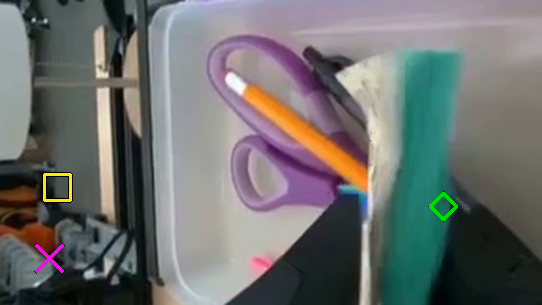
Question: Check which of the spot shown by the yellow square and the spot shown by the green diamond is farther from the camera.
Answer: The spot shown by the yellow square.

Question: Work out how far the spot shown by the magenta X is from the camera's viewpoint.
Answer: 301 cm.

